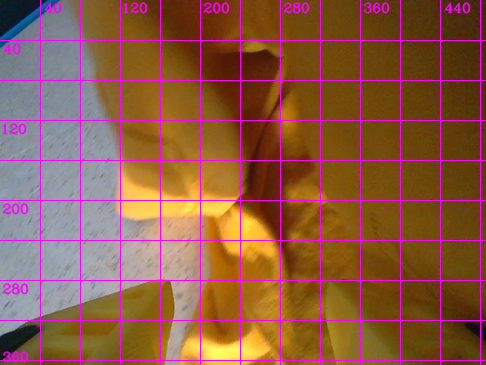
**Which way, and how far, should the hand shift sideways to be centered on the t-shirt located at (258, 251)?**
0.6 centimetres right

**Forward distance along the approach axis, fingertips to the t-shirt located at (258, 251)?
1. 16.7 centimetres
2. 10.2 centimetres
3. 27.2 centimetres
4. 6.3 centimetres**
4

